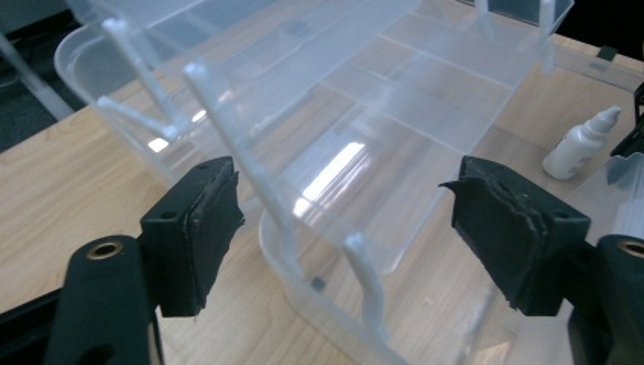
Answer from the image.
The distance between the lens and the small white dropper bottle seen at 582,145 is 30.3 cm.
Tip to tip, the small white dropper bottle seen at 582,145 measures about 8.6 cm.
